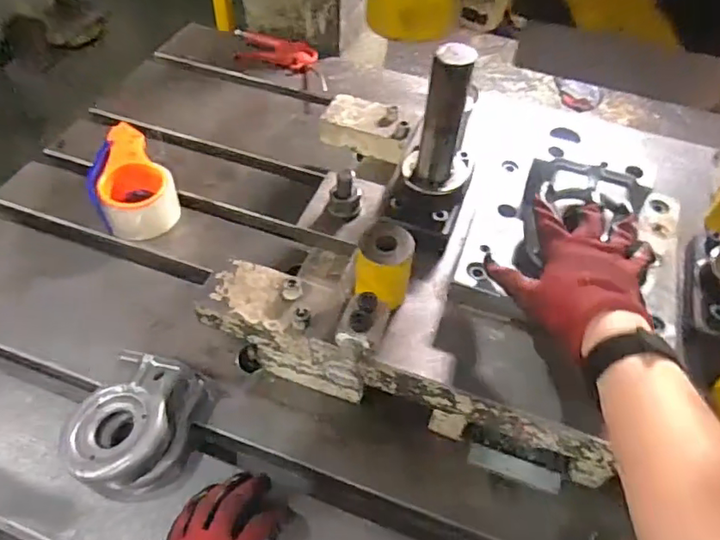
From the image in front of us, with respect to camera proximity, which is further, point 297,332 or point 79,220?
point 79,220

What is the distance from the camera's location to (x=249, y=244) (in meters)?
0.706

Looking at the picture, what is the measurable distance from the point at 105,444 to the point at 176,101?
1.908ft

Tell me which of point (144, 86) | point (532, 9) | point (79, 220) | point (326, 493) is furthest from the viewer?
point (144, 86)

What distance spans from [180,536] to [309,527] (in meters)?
0.111

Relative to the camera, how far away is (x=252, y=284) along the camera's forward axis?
1.839 feet

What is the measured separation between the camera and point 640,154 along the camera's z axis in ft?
2.818

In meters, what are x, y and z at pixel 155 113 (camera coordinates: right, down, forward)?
(-0.318, -0.244, 0.874)

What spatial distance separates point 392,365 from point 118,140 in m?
0.503

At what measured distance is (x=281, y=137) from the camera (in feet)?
2.752

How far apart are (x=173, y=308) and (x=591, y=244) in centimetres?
43.0

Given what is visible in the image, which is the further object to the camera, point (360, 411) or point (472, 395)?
point (360, 411)

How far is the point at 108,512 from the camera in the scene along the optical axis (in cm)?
50.1

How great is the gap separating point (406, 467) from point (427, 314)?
155mm

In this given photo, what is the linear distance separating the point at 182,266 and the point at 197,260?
0.022 metres

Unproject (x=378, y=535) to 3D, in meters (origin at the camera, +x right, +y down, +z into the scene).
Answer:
(0.017, 0.238, 0.505)

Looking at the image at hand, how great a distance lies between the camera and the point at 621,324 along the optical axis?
40.2 centimetres

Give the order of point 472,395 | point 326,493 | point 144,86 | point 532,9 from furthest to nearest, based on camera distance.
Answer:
point 144,86 > point 326,493 > point 472,395 > point 532,9

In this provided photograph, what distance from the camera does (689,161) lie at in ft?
2.715

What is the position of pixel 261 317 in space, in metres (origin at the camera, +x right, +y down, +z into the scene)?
(-0.094, 0.046, 0.537)

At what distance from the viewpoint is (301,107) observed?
0.901m

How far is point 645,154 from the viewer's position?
2.817ft

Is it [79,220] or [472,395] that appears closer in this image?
[472,395]
